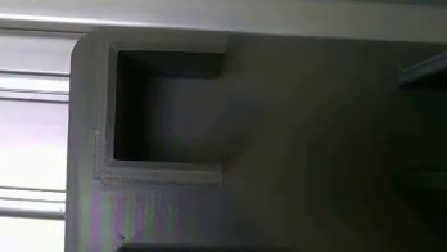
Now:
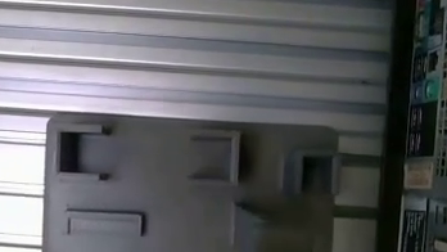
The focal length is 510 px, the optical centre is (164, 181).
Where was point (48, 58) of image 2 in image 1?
out of view
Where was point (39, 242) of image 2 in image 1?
out of view
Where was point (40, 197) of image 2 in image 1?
[60, 216]
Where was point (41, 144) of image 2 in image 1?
[61, 100]
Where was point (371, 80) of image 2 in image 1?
out of view
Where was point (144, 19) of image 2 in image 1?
out of view
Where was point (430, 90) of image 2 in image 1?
out of view
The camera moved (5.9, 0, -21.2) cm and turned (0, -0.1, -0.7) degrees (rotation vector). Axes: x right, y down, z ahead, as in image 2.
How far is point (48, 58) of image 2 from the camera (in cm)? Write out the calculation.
Match in image 1: out of view, so can't triangulate
Depth ≈ 38.7 cm
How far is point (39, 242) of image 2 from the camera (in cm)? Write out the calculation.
Match in image 1: out of view, so can't triangulate
Depth ≈ 39.0 cm
